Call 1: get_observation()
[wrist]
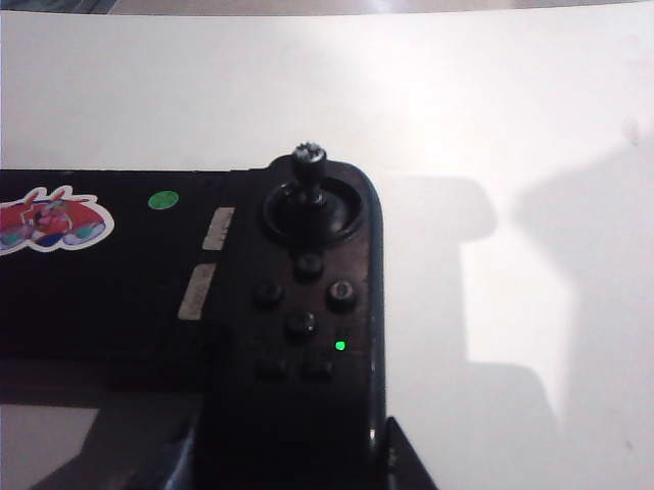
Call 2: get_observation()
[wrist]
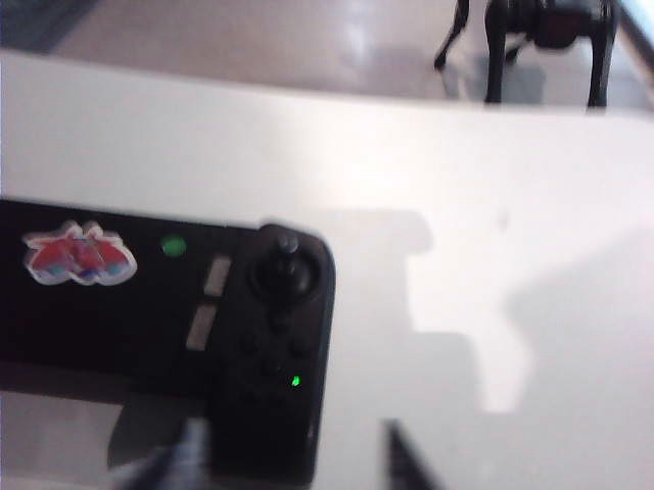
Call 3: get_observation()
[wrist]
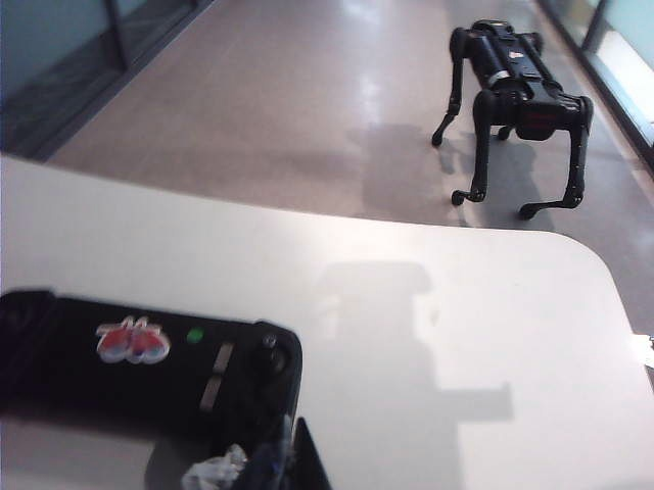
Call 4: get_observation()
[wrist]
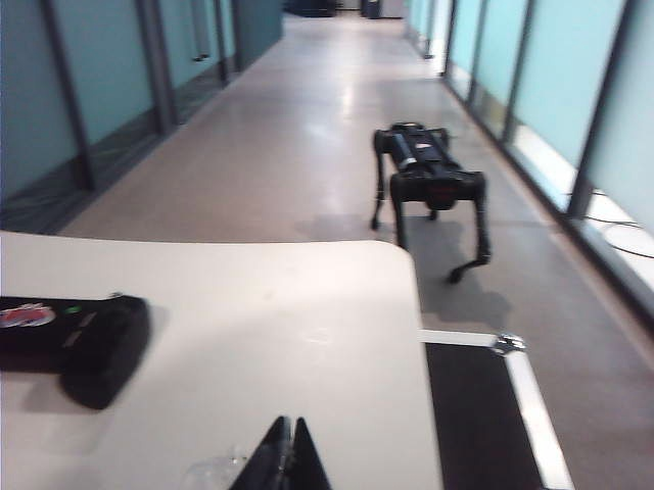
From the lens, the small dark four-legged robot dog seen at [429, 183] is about 148.5 cm away.
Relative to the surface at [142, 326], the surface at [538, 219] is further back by 179.2 cm.
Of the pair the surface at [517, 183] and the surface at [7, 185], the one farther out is the surface at [517, 183].
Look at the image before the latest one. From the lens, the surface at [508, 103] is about 127.1 cm away.
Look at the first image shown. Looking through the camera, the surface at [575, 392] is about 13.7 cm away.
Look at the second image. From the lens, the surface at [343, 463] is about 18.5 cm away.
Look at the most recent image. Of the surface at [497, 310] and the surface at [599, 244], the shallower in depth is the surface at [497, 310].
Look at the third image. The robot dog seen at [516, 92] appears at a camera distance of 130.0 cm.
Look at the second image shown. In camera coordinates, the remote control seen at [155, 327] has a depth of 18.3 cm.
